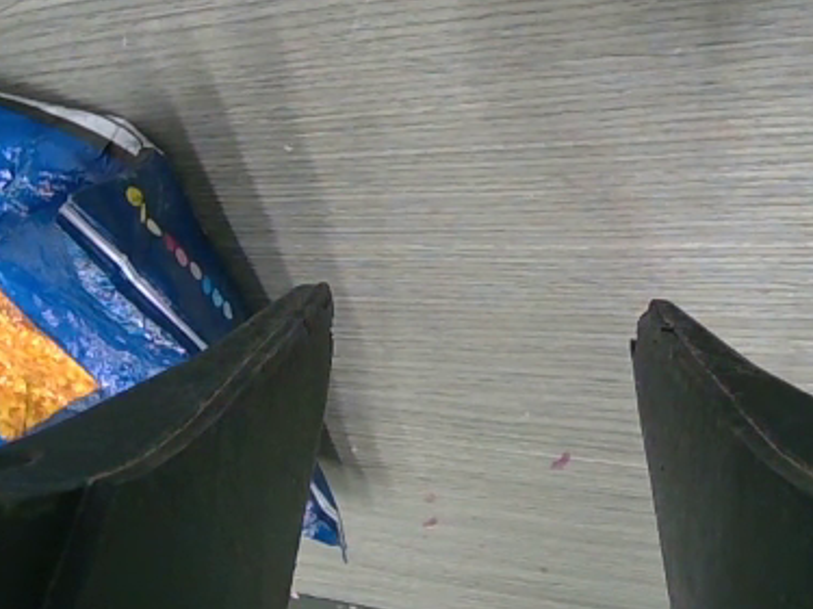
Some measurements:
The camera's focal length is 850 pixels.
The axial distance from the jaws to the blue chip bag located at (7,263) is 6.1 cm.
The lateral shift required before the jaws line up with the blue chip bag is 13.8 cm left.
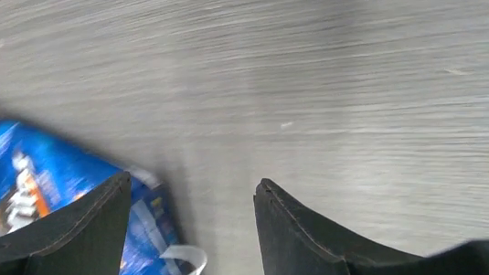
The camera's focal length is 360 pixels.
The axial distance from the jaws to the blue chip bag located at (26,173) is 13.1 cm.
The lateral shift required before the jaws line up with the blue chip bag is 17.8 cm left.
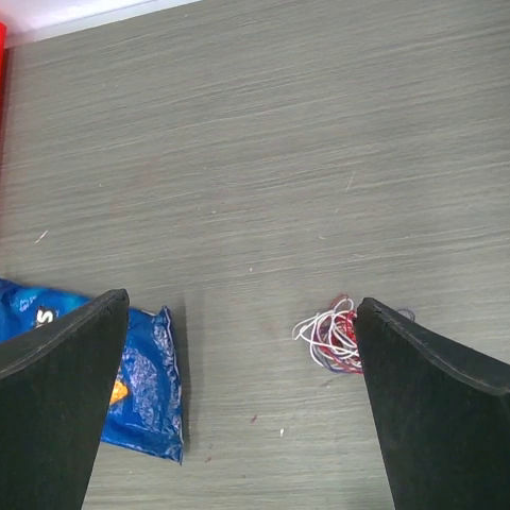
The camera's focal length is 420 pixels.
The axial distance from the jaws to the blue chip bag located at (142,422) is 8.0 cm.
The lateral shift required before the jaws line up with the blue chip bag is 12.1 cm left.
